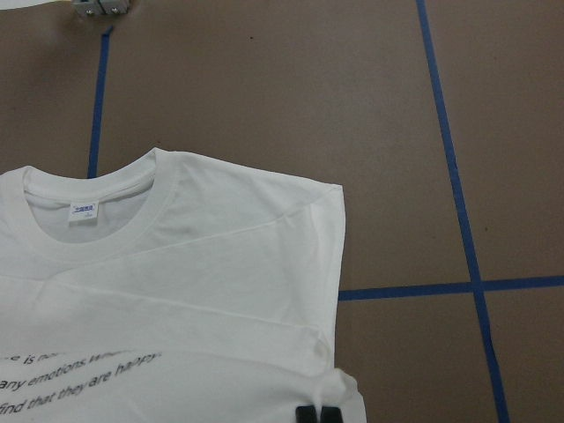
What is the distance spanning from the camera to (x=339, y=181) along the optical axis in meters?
0.441

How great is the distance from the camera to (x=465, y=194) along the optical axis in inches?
16.92

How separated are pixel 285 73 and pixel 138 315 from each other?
0.317 metres

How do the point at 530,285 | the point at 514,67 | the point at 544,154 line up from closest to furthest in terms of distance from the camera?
the point at 530,285 → the point at 544,154 → the point at 514,67

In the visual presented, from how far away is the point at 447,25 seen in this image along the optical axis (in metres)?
0.502

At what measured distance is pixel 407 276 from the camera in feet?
1.327

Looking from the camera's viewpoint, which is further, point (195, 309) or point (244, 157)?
point (244, 157)

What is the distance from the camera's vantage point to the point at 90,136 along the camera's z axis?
472 millimetres

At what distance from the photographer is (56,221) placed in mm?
437

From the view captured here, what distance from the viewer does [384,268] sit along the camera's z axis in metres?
0.408

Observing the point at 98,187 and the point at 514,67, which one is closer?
the point at 98,187

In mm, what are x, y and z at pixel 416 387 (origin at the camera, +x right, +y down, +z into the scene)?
(121, 162, 371)

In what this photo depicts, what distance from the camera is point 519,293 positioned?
395mm

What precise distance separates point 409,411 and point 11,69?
594 millimetres

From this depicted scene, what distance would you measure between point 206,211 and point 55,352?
198 millimetres

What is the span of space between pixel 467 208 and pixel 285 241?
0.635ft

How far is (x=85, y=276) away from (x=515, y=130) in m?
0.486

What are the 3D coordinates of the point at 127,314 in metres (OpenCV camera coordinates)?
(-0.153, 0.102, 0.401)

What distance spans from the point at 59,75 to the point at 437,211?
1.556ft

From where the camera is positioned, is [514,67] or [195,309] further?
[514,67]

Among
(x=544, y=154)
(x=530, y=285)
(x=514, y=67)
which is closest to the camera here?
(x=530, y=285)

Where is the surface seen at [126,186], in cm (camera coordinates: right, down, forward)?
(-17.2, -2.6, 44.8)

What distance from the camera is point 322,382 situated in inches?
8.84
